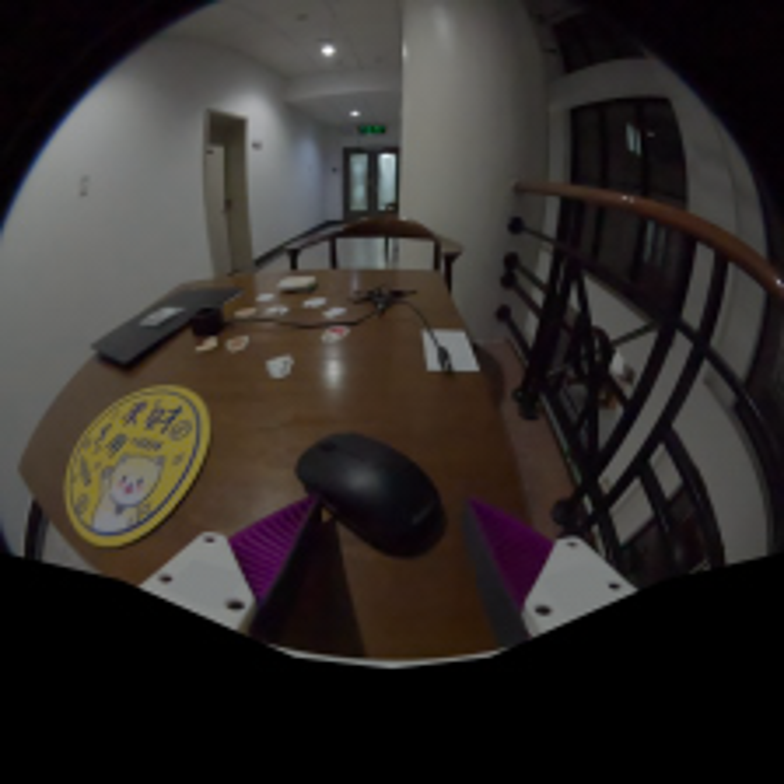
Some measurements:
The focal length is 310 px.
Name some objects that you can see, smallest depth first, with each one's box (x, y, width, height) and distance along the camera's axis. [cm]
- black computer mouse: [298, 434, 146, 122]; 16.7 cm
- small sticker: [266, 354, 28, 24]; 33.7 cm
- small sticker: [224, 336, 24, 18]; 38.4 cm
- white paper sheet: [424, 329, 56, 42]; 39.7 cm
- black cylindrical object: [189, 308, 35, 28]; 40.3 cm
- small sticker: [322, 326, 28, 17]; 40.7 cm
- black laptop: [91, 287, 151, 81]; 46.4 cm
- wooden chair: [284, 210, 178, 80]; 121.2 cm

